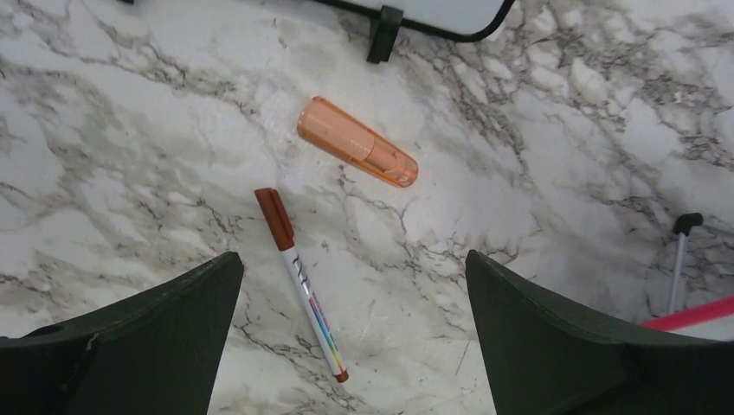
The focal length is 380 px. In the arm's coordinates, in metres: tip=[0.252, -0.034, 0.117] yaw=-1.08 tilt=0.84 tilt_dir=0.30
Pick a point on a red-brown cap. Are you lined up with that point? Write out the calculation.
Red-brown cap: pixel (268, 198)
Where the gripper would land if lowered straight down: (326, 232)
Error right in the picture ≈ -0.037 m
Error up in the picture ≈ 0.023 m
Picture right, in the arm's axes = (cos(yaw), sin(yaw)) = (cos(-1.08), sin(-1.08)) = (0.471, -0.882)
Picture up, in the arm's axes = (-sin(yaw), cos(yaw)) = (0.882, 0.471)
Move = error right × picture right + error up × picture up = -0.037 × (0.471, -0.882) + 0.023 × (0.882, 0.471) = (0.003, 0.043) m
Goal = tip + move = (0.252, -0.034) + (0.003, 0.043) = (0.255, 0.009) m
Length of the move = √(0.003² + 0.043²) = 0.043 m
Lined up (within 0.02 m)? 0.043 ≥ 0.02, so no
